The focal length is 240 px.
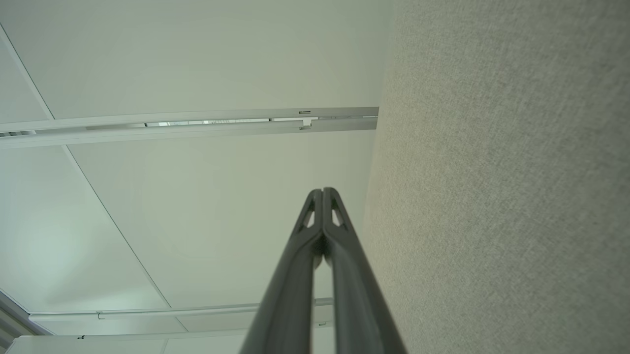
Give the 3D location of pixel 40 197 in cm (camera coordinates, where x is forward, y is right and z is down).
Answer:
(84.9, -101.0, 8.1)

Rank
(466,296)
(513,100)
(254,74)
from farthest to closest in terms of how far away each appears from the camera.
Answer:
1. (254,74)
2. (466,296)
3. (513,100)

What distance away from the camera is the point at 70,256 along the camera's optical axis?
1019 millimetres

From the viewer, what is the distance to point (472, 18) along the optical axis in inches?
6.79

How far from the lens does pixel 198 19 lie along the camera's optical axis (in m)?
0.593

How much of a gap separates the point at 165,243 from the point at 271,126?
707 mm

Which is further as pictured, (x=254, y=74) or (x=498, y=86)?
(x=254, y=74)

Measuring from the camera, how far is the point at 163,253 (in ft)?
3.397

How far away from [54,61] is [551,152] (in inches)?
39.23

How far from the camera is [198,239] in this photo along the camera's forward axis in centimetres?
100.4

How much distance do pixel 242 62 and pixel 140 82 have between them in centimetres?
29.2

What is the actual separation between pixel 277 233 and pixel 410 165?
2.699 feet

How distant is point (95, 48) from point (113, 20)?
3.70 inches

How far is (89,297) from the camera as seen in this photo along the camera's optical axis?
1.176 metres

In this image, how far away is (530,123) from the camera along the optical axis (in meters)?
0.134

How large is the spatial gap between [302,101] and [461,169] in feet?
1.960

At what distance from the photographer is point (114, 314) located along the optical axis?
125.8cm

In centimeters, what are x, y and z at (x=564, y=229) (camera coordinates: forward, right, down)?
(11.9, 12.6, 2.7)

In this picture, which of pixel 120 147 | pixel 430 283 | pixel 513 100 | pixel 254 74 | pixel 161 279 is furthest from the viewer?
pixel 161 279

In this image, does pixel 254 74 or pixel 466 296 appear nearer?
pixel 466 296

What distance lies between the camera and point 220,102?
71.0 cm

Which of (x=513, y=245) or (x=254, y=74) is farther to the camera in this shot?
(x=254, y=74)

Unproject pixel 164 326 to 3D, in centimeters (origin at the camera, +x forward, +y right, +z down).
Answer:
(135.6, -85.7, 86.0)
